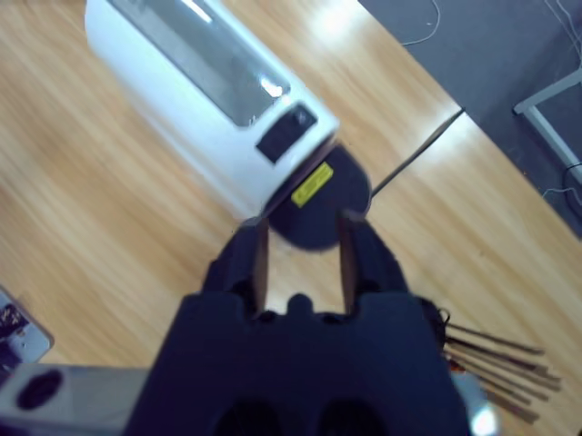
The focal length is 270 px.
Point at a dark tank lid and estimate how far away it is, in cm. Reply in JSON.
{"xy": [318, 194], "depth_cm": 24.3}
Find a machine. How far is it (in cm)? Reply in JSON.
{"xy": [200, 91], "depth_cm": 18.8}
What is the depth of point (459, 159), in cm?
47.2
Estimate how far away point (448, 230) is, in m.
0.454
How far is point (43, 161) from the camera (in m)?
0.355
